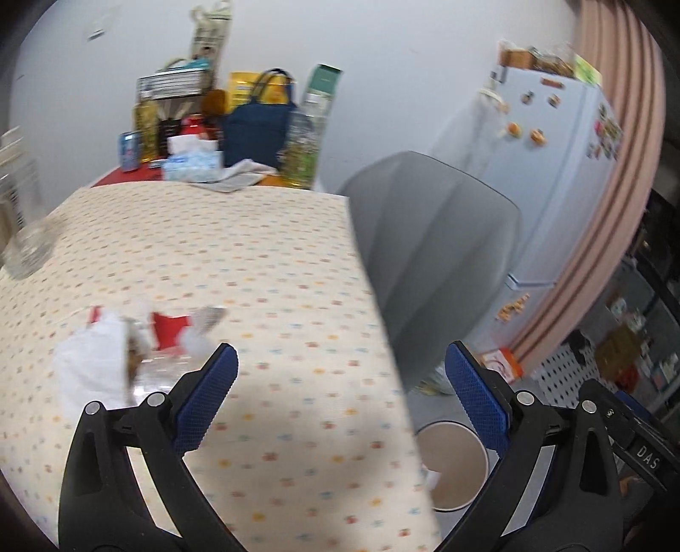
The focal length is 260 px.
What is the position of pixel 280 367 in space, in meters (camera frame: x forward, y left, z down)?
(0.230, 0.055, 0.090)

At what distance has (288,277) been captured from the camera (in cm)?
33.5

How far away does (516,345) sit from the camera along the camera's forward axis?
1.199m

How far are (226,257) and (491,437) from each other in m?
0.352

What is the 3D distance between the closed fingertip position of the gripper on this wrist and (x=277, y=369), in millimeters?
126

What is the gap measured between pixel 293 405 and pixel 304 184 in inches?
20.59

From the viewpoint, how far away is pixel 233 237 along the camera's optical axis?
0.376 metres

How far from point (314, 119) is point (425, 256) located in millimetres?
412

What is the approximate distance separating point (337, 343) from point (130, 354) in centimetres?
20.7

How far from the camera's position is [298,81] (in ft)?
2.500

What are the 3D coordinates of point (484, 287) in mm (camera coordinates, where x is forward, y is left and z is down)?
(438, -271, 30)

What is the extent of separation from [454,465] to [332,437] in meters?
0.630

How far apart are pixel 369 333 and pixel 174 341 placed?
0.690 feet

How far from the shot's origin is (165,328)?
0.218 meters

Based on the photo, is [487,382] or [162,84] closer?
[487,382]

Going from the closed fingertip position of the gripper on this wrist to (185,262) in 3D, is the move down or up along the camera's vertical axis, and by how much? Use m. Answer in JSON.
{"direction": "up", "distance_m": 0.047}

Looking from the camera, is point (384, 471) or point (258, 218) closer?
point (384, 471)

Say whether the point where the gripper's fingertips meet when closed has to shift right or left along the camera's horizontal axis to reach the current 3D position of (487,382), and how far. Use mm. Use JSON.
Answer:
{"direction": "right", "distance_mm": 52}

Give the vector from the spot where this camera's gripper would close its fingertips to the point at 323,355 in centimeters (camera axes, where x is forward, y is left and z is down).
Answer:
(12.2, 1.6, 4.9)

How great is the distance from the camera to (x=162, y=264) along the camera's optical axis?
0.953 feet

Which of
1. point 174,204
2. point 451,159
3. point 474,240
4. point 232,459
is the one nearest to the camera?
point 232,459

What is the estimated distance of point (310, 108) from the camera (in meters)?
0.506

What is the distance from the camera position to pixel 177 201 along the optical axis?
42.9cm

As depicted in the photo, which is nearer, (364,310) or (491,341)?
(364,310)

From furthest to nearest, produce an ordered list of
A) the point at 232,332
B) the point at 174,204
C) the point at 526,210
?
1. the point at 526,210
2. the point at 174,204
3. the point at 232,332

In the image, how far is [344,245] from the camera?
1.432 ft

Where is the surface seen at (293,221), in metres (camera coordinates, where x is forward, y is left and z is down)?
(0.458, 0.082, -0.089)
